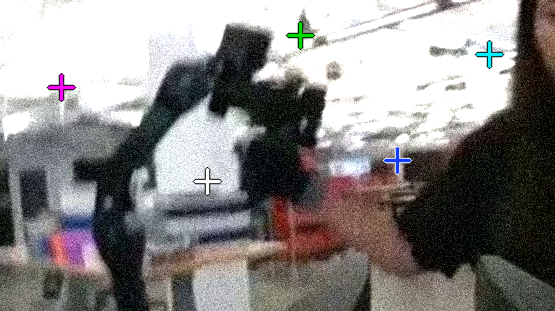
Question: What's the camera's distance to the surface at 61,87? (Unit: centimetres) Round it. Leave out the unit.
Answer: 458

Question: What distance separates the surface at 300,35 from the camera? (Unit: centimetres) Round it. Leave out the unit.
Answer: 496

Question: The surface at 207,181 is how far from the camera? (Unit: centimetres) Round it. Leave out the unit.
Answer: 330

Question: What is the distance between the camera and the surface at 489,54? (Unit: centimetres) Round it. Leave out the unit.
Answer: 487

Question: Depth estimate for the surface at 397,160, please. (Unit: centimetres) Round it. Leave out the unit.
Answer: 487

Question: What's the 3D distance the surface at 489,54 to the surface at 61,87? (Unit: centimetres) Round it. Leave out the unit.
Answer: 353

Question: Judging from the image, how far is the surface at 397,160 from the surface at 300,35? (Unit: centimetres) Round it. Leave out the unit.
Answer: 138

